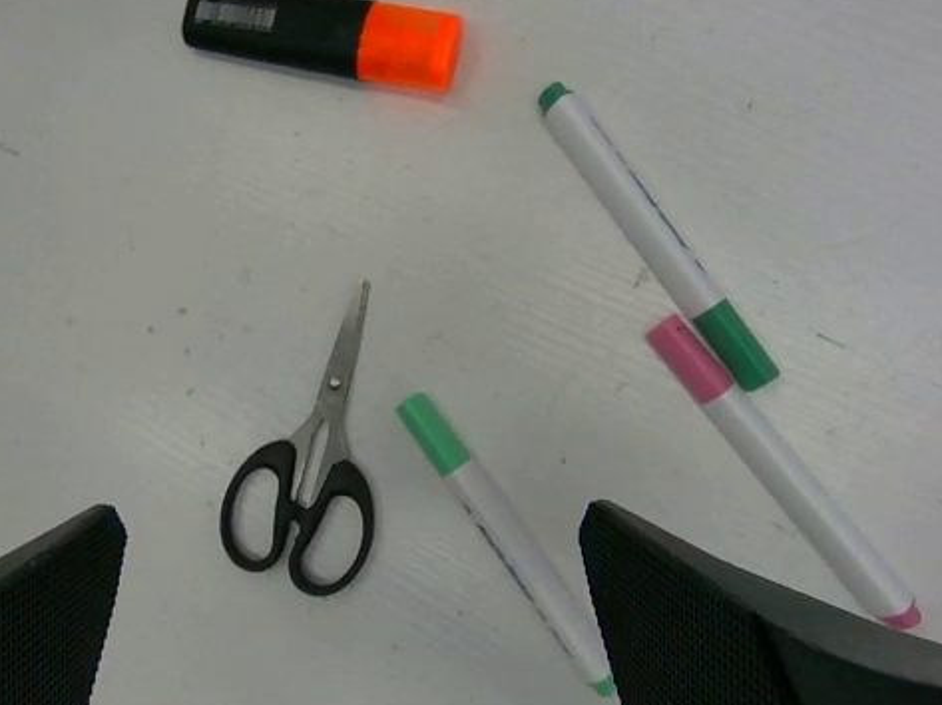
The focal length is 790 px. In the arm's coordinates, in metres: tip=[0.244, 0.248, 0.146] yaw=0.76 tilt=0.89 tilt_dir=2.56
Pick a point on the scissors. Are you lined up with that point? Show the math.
Scissors: at (305, 472)
Where the gripper would land if it went straight down: (454, 457)
Error right in the picture ≈ -0.056 m
Error up in the picture ≈ -0.007 m
Picture right, in the arm's axes = (cos(yaw), sin(yaw)) = (cos(0.76), sin(0.76)) = (0.725, 0.689)
Picture up, in the arm's axes = (-sin(yaw), cos(yaw)) = (-0.689, 0.725)
Move = error right · picture right + error up · picture up = -0.056 · (0.725, 0.689) + (-0.007) · (-0.689, 0.725) = (-0.036, -0.044) m
Target = tip + move = (0.244, 0.248) + (-0.036, -0.044) = (0.208, 0.204) m
Length of the move = √((-0.036)² + (-0.044)²) = 0.057 m
Lined up (within 0.02 m)? 0.057 ≥ 0.02, so no
